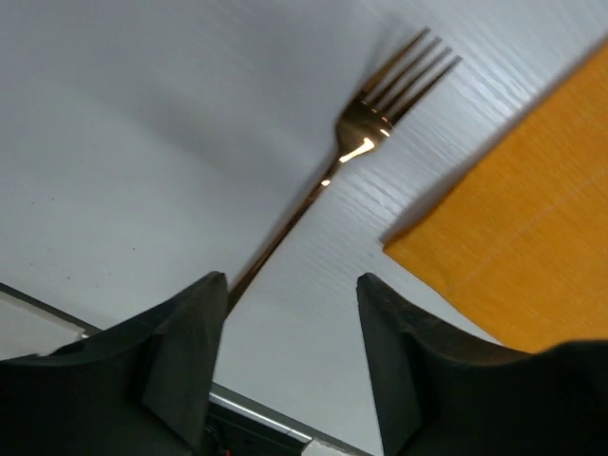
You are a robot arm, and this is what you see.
Prompt: Which has the larger distance to the camera, pixel 66,222 or pixel 544,143?
Response: Pixel 66,222.

Prompt: Is the gap between the camera and the copper-coloured fork near 366,128 smaller than 40 cm?
Response: Yes.

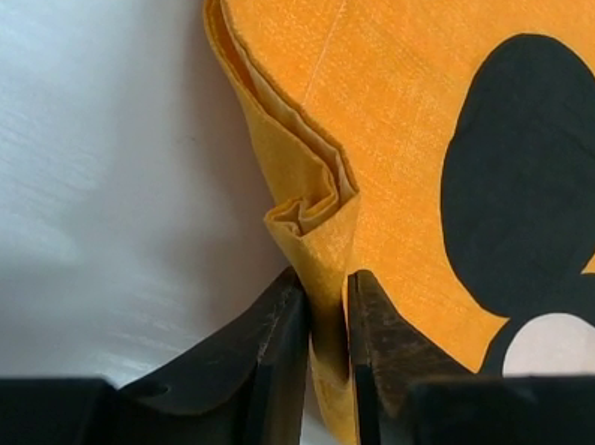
Prompt: Which has the larger distance to the camera, pixel 219,120 or the orange placemat near 466,24?
Response: The orange placemat near 466,24.

Prompt: Is the gap between the camera and pixel 378,324 smaller than 20 cm?
Response: Yes.

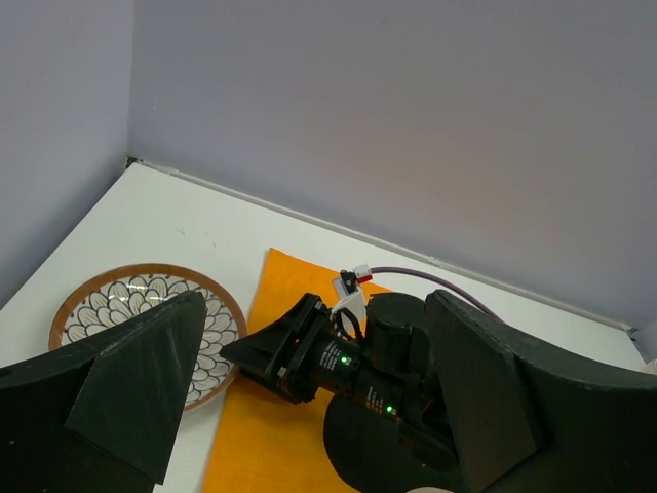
Prompt: Which has the larger distance to the camera, pixel 559,59 or the plate near 114,303?
Response: Pixel 559,59.

Prompt: Is the gap between the camera and pixel 595,233 smaller than 50 cm?
Response: No.

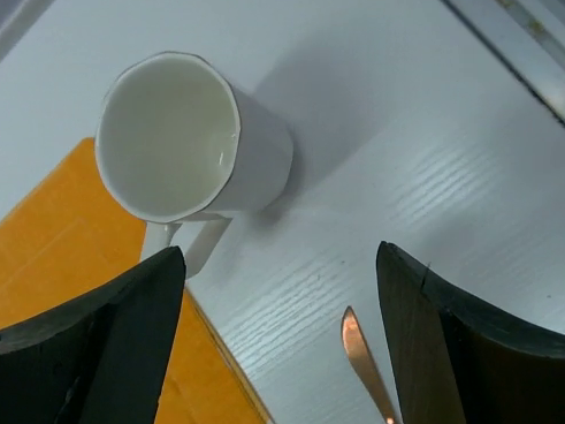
Prompt: Is the gap between the camera and the metal rail near 524,27 smaller than 50 cm?
Response: Yes.

